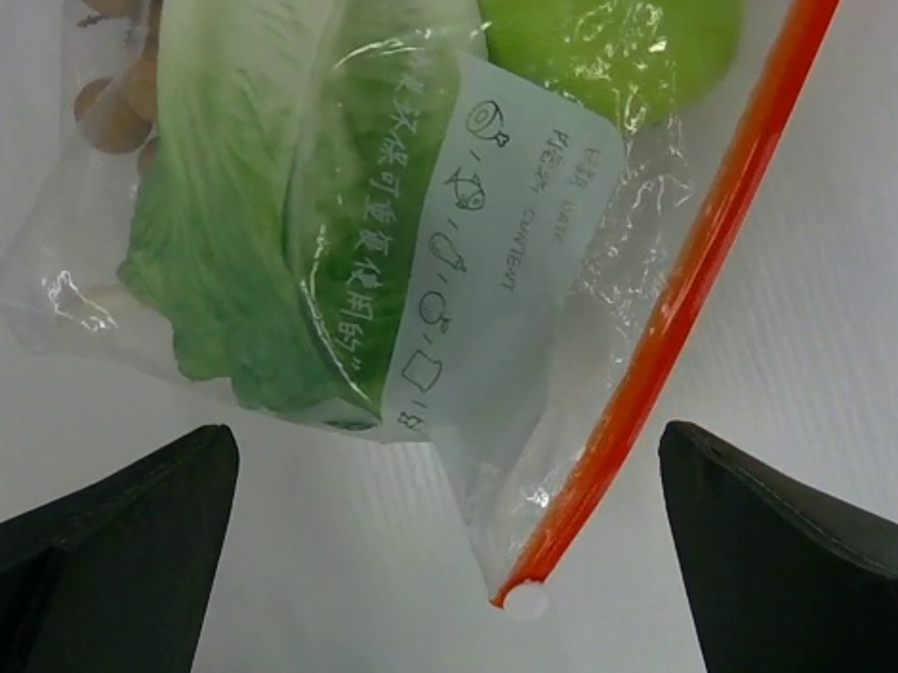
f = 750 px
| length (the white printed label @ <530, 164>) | 0.10 metres |
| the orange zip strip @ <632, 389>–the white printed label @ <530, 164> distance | 0.07 metres |
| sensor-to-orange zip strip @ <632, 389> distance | 0.22 metres |
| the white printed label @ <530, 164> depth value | 0.20 metres |
